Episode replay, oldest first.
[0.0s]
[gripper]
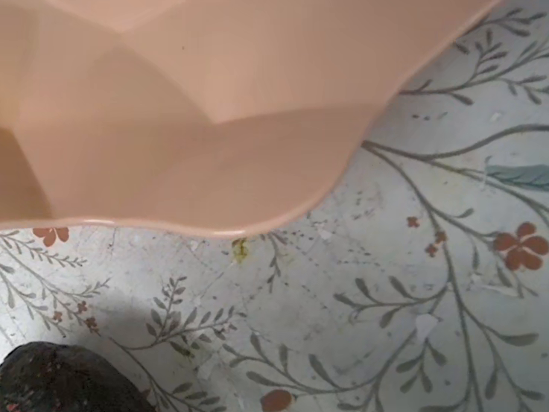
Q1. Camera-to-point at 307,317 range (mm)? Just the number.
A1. 184

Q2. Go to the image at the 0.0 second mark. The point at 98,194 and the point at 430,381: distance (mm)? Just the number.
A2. 127

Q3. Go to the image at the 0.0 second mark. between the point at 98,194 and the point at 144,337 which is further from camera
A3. point at 144,337

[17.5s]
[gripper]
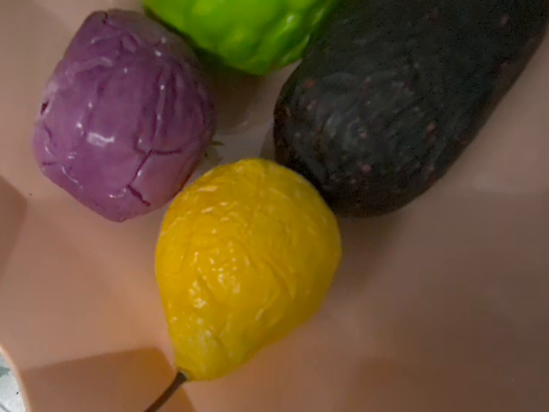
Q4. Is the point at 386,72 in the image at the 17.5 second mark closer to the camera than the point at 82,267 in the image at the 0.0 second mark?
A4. Yes

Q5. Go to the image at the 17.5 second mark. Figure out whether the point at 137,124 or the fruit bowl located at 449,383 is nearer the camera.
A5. point at 137,124

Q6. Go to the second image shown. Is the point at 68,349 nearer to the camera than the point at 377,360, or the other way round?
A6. point at 68,349

